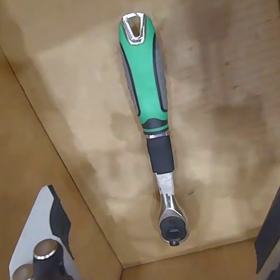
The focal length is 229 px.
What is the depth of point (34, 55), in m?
0.19
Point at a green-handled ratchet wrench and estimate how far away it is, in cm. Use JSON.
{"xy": [150, 101], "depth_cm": 18.0}
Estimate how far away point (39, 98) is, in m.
0.20
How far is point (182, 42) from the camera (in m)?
0.18
